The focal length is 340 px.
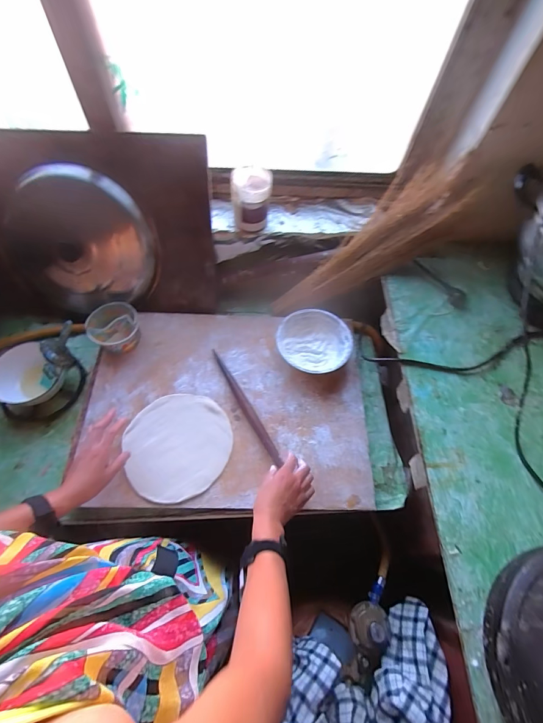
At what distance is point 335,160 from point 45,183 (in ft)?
2.060

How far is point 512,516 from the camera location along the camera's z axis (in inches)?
22.21

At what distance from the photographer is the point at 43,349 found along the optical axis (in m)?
0.704

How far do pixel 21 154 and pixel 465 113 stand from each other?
879 mm

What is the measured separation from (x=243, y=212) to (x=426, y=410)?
56.7 centimetres

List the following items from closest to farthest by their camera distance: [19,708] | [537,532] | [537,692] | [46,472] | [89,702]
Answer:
[19,708] → [89,702] → [537,692] → [537,532] → [46,472]

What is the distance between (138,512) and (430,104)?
0.965 m

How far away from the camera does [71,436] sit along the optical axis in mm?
710

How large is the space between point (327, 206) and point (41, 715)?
91.2cm

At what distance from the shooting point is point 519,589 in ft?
1.477

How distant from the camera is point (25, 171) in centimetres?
70.9

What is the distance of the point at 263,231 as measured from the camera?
0.803 m

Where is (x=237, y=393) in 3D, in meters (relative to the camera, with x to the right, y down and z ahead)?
(-0.075, 0.070, 0.741)

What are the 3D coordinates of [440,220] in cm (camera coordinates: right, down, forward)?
(35.1, -29.1, 70.5)

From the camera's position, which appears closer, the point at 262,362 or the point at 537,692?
the point at 537,692

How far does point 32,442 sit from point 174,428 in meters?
0.298

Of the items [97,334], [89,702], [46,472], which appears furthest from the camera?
[97,334]

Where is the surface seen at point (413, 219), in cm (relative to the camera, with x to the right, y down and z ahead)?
(30.4, -30.4, 72.8)

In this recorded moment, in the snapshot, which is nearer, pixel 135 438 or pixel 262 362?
pixel 135 438

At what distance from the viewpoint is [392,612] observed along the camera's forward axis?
0.695m

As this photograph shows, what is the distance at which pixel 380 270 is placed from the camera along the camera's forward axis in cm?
78.8

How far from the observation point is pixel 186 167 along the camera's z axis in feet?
2.281

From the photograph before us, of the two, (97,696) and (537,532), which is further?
(537,532)
